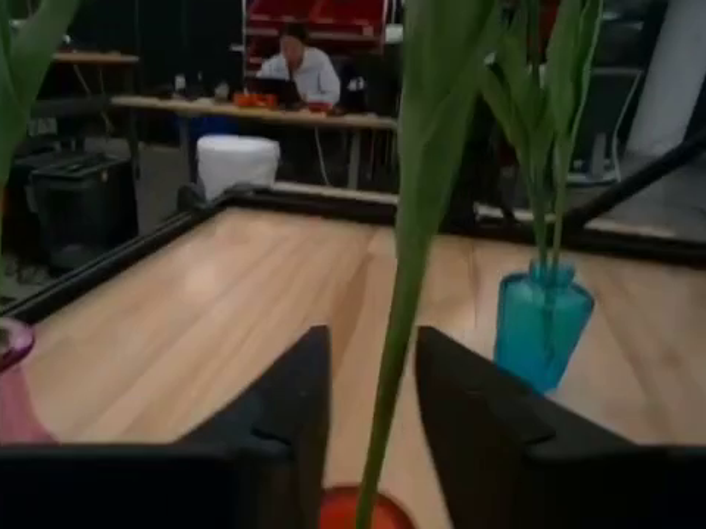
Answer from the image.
| the spot at pixel column 319, row 58 depth (from camera) | 297 cm |
| real distance the spot at pixel column 150, row 63 to the spot at pixel column 319, row 58 | 135 cm |
| camera depth of the spot at pixel column 138, row 62 | 342 cm |
